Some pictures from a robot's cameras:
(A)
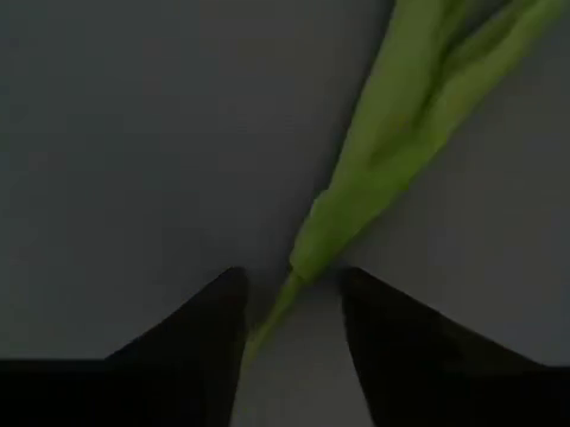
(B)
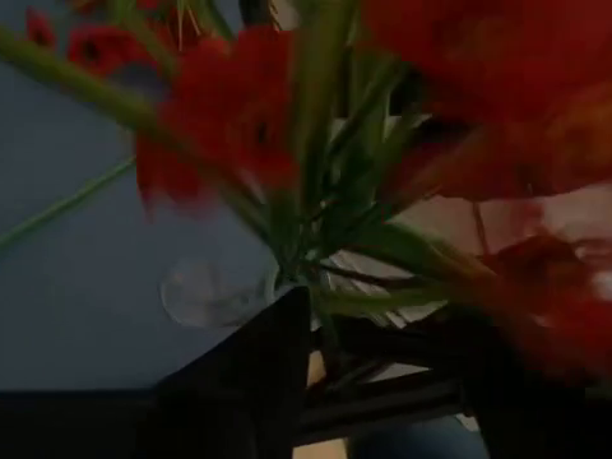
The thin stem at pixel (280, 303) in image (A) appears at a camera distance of 11 centimetres.
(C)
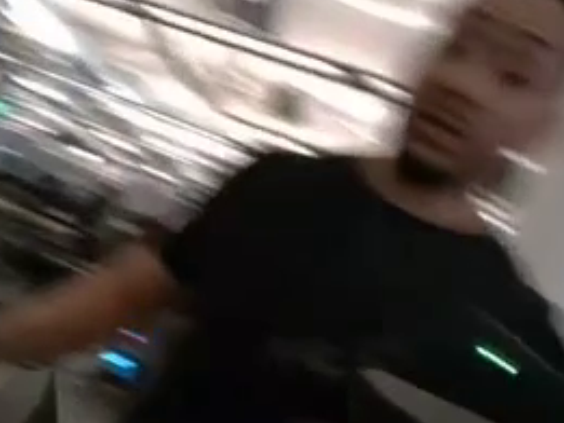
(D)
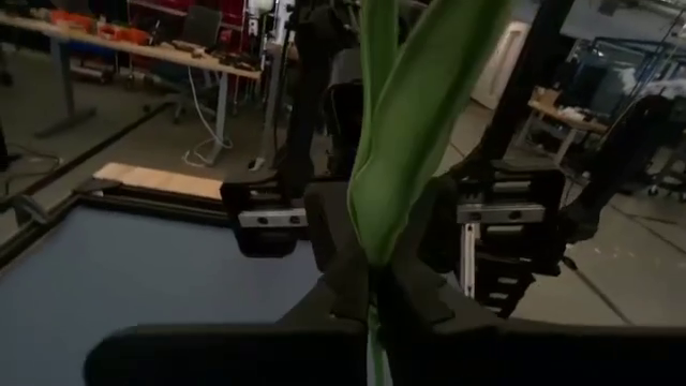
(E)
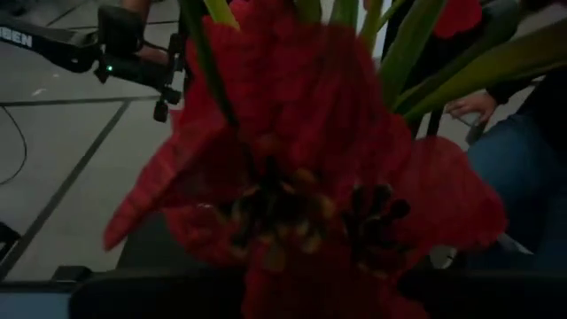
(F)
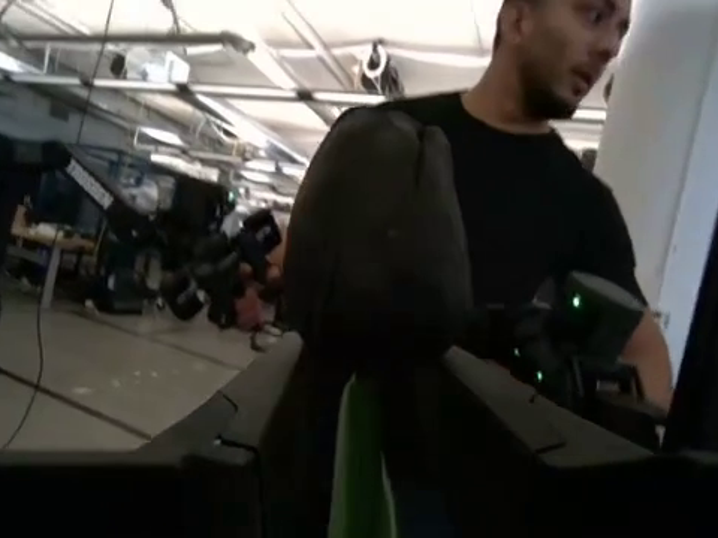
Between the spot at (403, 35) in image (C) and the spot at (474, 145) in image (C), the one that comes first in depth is the spot at (474, 145) in image (C).
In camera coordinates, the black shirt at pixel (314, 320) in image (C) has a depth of 62 centimetres.
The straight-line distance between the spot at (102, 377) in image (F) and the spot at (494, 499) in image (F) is 386 centimetres.
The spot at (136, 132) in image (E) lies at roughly 219 centimetres from the camera.
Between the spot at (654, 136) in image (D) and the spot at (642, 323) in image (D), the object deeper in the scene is the spot at (642, 323) in image (D).
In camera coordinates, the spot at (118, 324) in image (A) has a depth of 11 centimetres.
